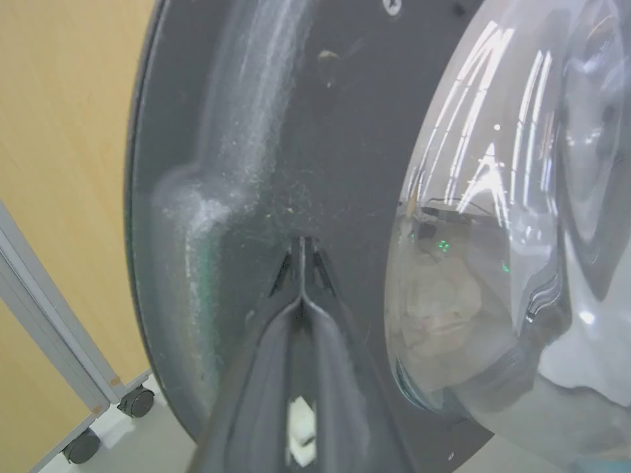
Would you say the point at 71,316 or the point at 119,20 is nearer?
the point at 119,20

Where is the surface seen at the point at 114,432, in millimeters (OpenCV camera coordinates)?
(-421, 412, 655)

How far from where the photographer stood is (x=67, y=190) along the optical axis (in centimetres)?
45.7

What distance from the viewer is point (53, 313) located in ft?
1.631

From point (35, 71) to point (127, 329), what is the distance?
455 millimetres

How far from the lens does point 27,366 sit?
0.488m

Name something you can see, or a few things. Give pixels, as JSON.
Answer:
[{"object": "washing machine door", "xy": [318, 119]}]

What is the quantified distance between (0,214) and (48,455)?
460 millimetres

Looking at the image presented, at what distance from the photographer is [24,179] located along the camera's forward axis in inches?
16.28

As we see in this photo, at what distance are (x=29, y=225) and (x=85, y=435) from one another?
0.451 metres

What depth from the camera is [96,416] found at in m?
0.621

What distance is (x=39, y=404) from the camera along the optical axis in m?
0.518

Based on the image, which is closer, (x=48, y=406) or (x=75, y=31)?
(x=75, y=31)

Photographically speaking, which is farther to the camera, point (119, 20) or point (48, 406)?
point (48, 406)

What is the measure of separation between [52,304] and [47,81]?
334 mm

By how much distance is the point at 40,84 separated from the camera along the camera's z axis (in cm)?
39.0

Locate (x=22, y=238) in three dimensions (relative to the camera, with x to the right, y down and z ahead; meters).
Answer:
(-0.417, 0.003, 0.434)

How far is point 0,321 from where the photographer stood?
1.445ft
